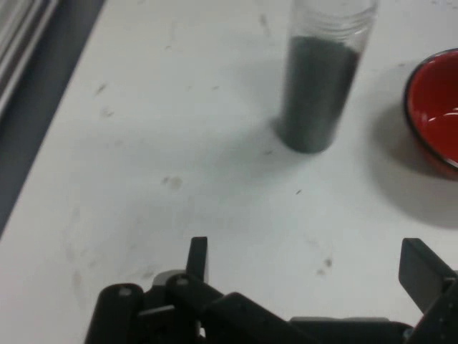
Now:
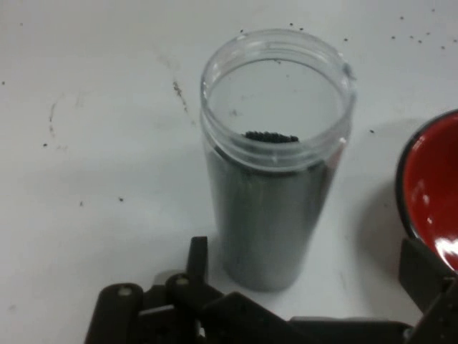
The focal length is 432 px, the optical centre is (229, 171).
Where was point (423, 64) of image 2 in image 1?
[449, 26]
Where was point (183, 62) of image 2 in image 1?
[269, 2]
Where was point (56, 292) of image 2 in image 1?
[170, 133]
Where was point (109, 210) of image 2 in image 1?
[207, 91]
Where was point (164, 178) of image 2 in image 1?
[245, 77]
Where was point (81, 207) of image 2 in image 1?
[188, 87]
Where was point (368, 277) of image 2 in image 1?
[375, 155]
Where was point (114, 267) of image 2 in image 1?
[208, 125]
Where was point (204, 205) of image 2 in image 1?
[271, 97]
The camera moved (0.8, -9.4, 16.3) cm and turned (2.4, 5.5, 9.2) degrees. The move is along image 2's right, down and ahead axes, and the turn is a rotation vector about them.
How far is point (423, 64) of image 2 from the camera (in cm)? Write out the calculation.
In image 1: (449, 26)
Lens distortion: small
Corrected for the turn = (449, 26) rotated by (-2.4, -5.5, -9.2) degrees = (374, 23)
Parallax in x = 374 − 423 = -49 px
Pixels from centre = 374 − 229 = 145 px
Depth = (focal length × move right − pixels from centre × move ahead) / parallax = (432 × 0.8 − 145 × 16.3) / (-49) = (345.6 − 2363.5) / (-49) = -2017.9 / (-49) = 41.2 cm
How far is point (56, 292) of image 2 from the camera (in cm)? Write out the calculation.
In image 1: (170, 133)
Lens distortion: small
Corrected for the turn = (170, 133) rotated by (-2.4, -5.5, -9.2) degrees = (123, 164)
Parallax in y = 164 − 292 = -128 px
Pixels from centre = 164 − 171 = -7 px
Depth = (focal length × move down − pixels from centre × move ahead) / parallax = (432 × (-9.4) − (-7) × 16.3) / (-128) = (-4060.8 − (-114.1)) / (-128) = -3946.7 / (-128) = 30.8 cm
